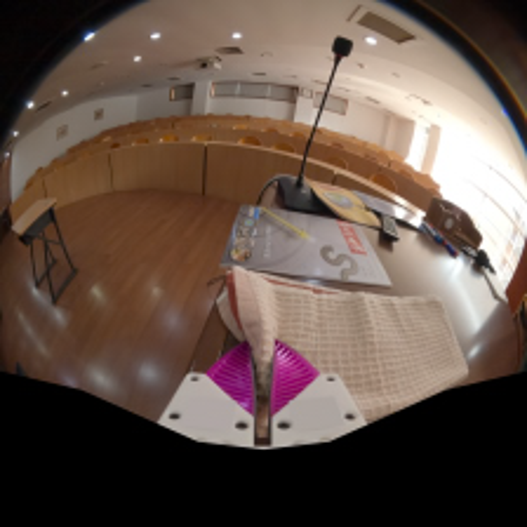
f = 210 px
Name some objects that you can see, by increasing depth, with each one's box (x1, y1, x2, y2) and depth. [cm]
gray magazine: [221, 205, 391, 287]; 35.1 cm
black remote control: [381, 214, 400, 242]; 44.4 cm
black gooseneck microphone: [259, 38, 353, 214]; 48.0 cm
orange wooden chair: [369, 174, 398, 193]; 228.7 cm
orange wooden chair: [327, 158, 348, 169]; 230.4 cm

